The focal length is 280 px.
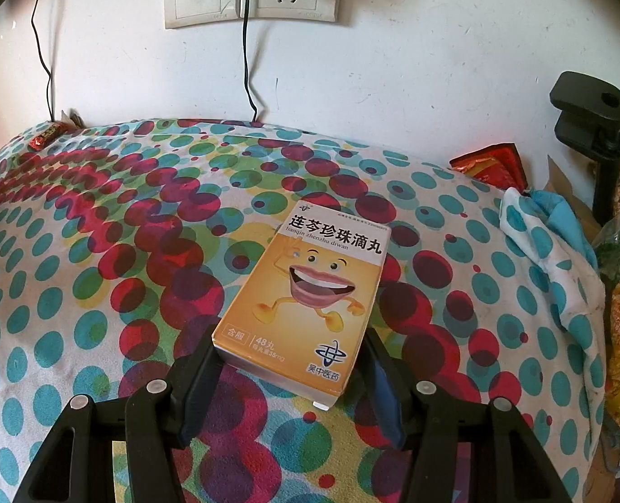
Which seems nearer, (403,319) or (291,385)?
(291,385)

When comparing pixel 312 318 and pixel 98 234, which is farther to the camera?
pixel 98 234

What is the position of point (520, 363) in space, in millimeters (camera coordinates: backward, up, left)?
(-118, -63, -125)

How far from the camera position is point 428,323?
135 millimetres

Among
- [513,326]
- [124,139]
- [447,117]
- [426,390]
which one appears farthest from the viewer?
[124,139]

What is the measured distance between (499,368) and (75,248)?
280 mm

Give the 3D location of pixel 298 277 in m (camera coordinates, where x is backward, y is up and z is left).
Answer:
(-0.110, -0.010, 0.005)

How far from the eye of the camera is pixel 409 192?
8.23 inches

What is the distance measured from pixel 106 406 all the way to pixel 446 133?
0.993ft

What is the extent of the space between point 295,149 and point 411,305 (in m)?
0.165

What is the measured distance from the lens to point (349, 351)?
0.301 ft

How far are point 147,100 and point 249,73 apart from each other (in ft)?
0.459

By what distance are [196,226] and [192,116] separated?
7.16 inches

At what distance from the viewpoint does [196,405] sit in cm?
7.0

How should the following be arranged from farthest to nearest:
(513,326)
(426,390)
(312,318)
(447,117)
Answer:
(447,117) → (513,326) → (312,318) → (426,390)

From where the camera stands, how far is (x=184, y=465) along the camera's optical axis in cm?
8.0

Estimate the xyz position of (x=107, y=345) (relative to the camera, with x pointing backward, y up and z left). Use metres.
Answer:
(-0.108, -0.047, 0.103)

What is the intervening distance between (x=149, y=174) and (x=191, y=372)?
19.0cm

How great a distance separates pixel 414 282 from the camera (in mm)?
152

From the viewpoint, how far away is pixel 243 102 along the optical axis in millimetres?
249

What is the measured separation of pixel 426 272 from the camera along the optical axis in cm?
15.7

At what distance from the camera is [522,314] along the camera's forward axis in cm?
14.1

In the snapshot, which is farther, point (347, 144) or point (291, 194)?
point (347, 144)
